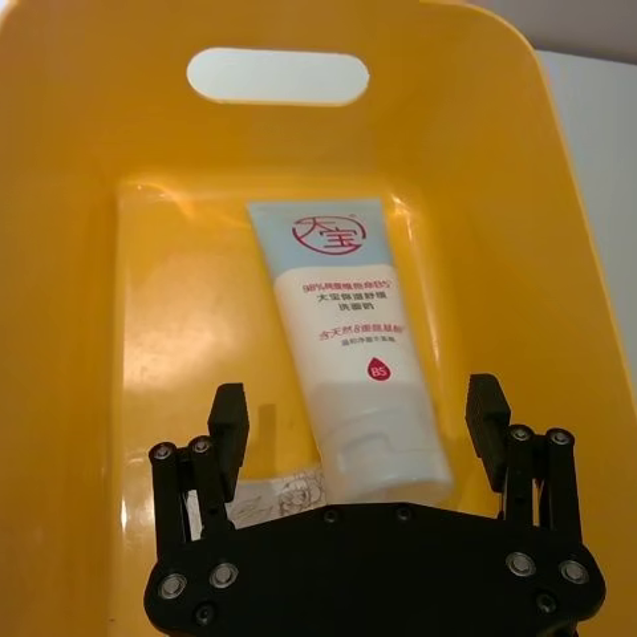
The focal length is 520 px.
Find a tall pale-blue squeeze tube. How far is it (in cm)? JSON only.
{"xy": [327, 251], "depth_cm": 26.7}
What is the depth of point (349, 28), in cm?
20.9
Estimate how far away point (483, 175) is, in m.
0.249
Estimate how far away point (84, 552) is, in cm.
21.1
